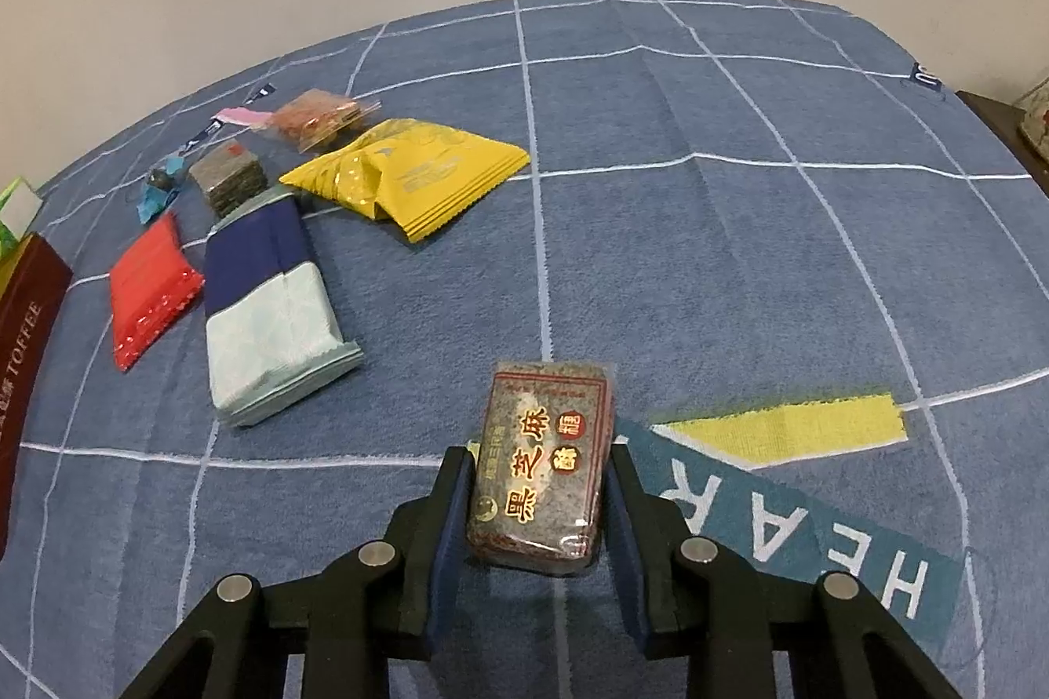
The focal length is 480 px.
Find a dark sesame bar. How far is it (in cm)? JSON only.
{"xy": [542, 464], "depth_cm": 11.0}
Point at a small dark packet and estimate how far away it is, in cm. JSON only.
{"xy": [227, 181], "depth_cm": 20.4}
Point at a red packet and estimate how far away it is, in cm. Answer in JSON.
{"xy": [149, 292], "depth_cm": 17.7}
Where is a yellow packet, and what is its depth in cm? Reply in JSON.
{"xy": [413, 172], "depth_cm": 18.4}
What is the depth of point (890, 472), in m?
0.11
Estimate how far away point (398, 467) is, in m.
0.13
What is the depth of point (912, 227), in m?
0.16
